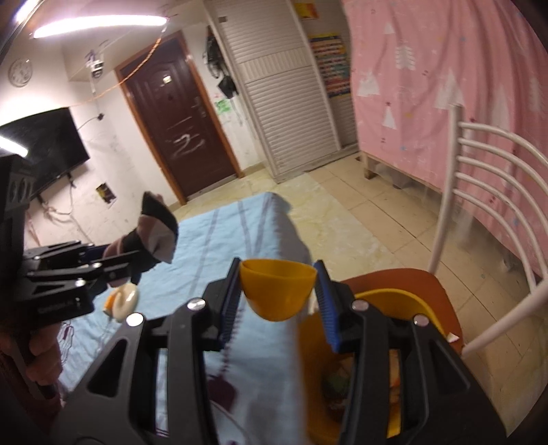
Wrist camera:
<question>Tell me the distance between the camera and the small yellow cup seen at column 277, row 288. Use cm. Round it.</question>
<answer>10</answer>
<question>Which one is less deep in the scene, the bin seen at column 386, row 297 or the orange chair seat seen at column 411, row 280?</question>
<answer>bin</answer>
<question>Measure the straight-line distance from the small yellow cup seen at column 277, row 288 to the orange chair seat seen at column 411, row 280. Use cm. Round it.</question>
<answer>53</answer>
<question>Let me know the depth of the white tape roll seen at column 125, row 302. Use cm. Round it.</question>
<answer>24</answer>
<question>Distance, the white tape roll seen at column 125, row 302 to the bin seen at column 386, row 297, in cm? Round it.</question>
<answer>40</answer>
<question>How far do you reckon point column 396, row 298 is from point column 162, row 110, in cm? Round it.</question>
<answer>265</answer>
